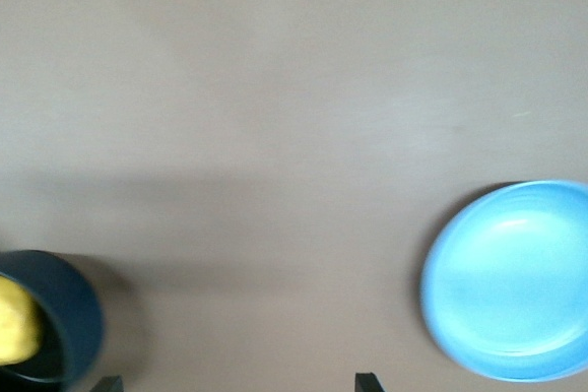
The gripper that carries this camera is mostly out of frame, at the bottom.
**How much space is there between your fingertips and the pot near (80,317)? I need it in millimeters.**
273mm

